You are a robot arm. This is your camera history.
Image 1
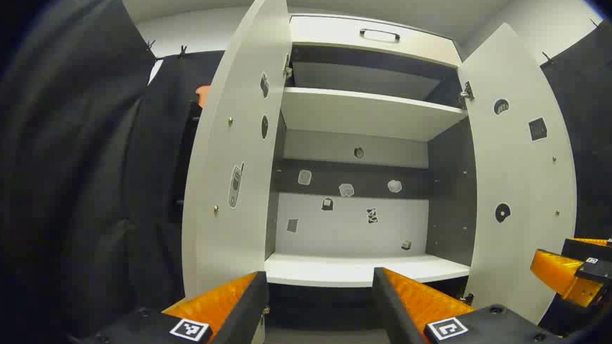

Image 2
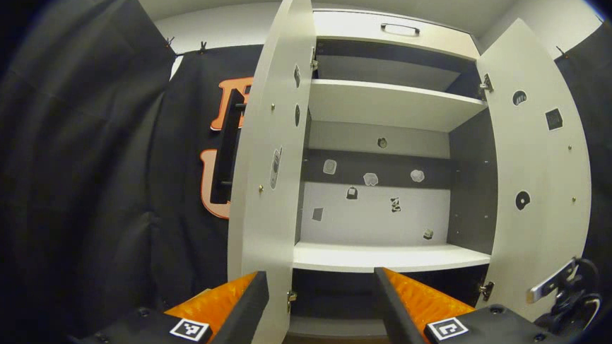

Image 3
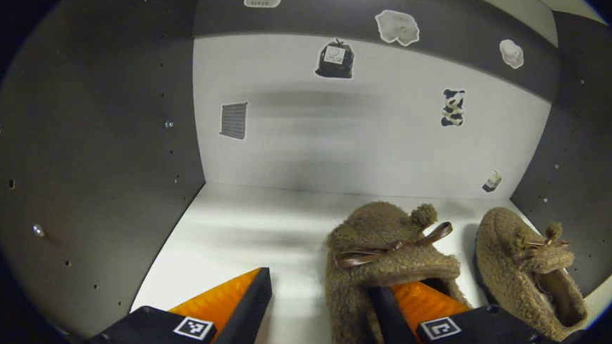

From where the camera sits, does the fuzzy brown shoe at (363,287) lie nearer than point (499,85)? Yes.
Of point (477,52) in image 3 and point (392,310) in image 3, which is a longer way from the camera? Point (477,52) in image 3.
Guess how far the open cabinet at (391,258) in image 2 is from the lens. About 0.47 metres.
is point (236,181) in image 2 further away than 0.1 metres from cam Yes.
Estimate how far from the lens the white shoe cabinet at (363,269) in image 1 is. About 0.48 metres.
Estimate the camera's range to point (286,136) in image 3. About 0.30 metres.
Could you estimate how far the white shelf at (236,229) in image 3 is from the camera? About 0.23 metres.
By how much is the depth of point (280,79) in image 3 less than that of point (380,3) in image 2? 0.94 metres.
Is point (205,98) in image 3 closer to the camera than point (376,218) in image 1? Yes.
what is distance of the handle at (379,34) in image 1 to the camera About 0.51 metres.
